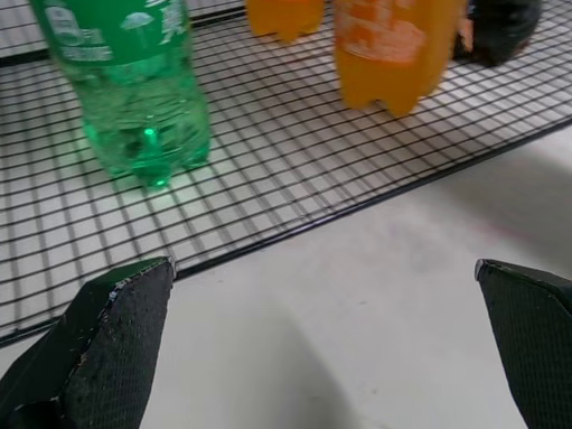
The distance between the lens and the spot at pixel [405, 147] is 0.24 m.
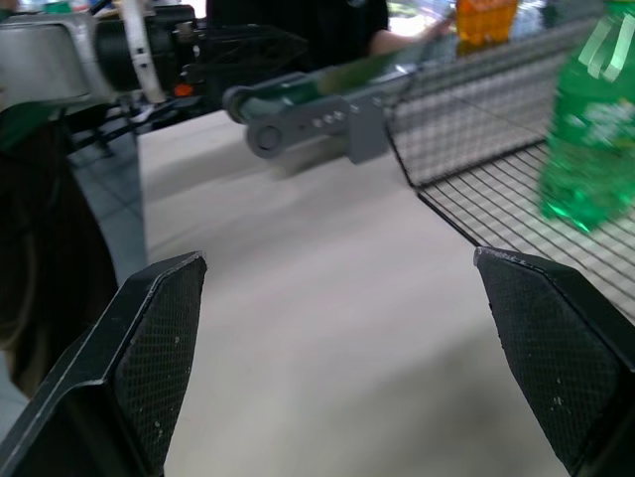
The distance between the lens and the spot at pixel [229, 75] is 0.28 m.
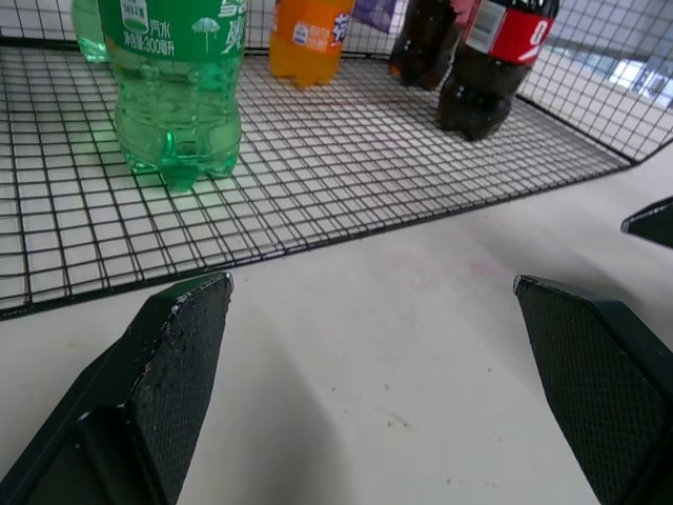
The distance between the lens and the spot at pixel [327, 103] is 0.33 m.
